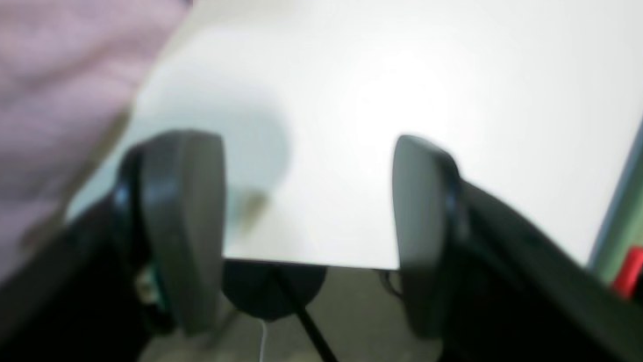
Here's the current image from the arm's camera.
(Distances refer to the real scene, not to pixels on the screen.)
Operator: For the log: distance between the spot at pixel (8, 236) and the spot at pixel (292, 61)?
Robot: roughly 8.9 centimetres
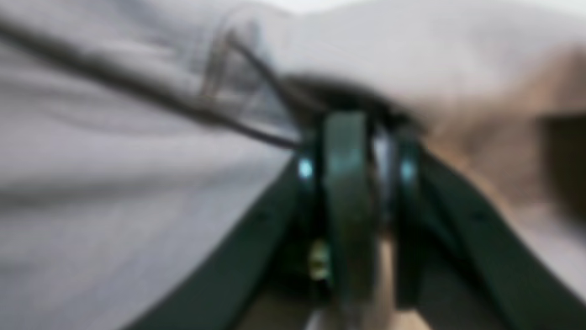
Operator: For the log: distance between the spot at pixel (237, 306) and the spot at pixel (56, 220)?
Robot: roughly 8.8 centimetres
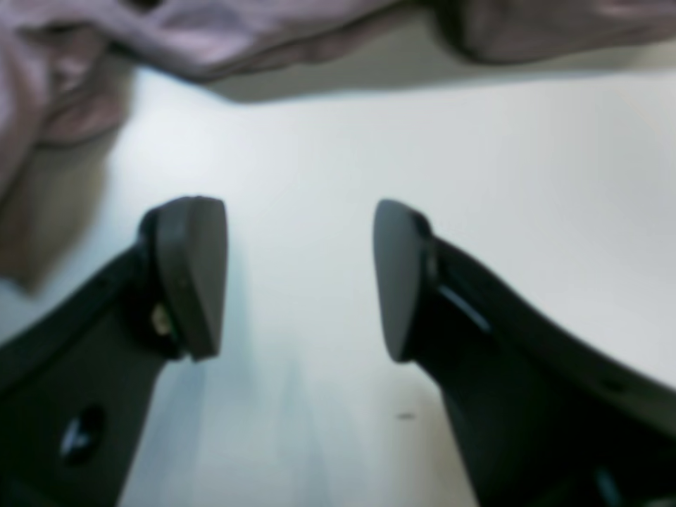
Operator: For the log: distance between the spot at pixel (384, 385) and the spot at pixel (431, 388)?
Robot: roughly 2.3 centimetres
